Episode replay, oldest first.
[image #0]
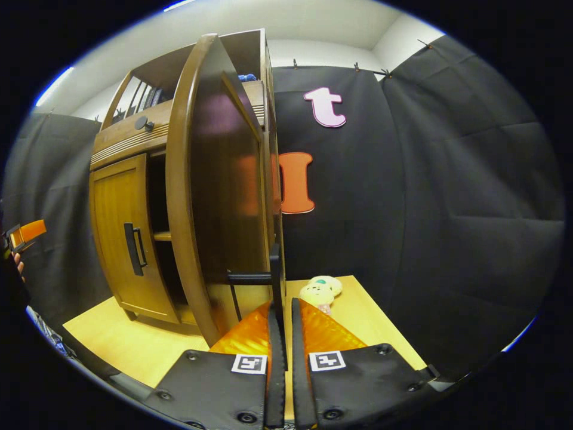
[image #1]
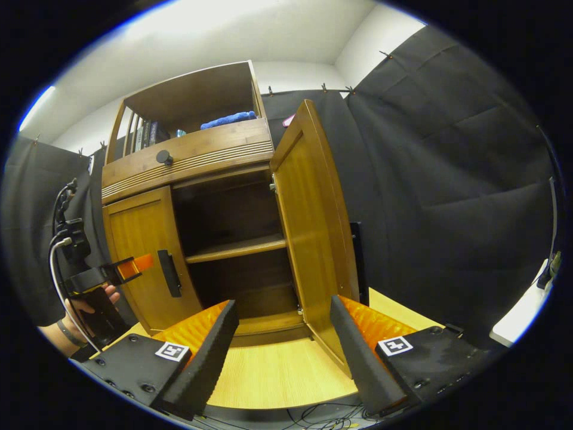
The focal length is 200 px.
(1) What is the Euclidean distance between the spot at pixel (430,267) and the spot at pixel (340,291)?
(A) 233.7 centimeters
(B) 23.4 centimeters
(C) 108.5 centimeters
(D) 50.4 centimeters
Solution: C
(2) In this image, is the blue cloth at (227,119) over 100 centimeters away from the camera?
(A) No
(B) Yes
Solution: A
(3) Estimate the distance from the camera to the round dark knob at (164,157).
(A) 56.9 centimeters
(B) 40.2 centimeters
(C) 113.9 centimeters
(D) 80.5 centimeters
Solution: B
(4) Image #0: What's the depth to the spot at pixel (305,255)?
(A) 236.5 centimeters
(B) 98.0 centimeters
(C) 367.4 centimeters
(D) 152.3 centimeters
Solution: B
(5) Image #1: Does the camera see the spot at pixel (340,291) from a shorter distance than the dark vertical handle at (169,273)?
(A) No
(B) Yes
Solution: B
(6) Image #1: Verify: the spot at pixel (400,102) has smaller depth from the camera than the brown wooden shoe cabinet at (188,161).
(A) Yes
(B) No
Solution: B
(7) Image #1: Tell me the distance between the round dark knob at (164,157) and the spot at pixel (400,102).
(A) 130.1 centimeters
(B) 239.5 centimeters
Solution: A
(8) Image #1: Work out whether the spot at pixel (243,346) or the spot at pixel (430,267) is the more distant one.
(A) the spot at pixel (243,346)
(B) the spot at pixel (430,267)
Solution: B
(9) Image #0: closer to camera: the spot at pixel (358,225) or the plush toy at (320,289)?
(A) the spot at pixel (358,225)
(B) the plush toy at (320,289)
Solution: B
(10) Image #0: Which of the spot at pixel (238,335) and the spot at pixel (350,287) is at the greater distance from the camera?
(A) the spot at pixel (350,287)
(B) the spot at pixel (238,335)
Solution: A
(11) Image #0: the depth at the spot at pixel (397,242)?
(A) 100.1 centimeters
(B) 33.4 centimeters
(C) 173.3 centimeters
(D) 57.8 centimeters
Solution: A
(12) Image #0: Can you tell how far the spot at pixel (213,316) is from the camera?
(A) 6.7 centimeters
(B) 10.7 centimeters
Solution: B
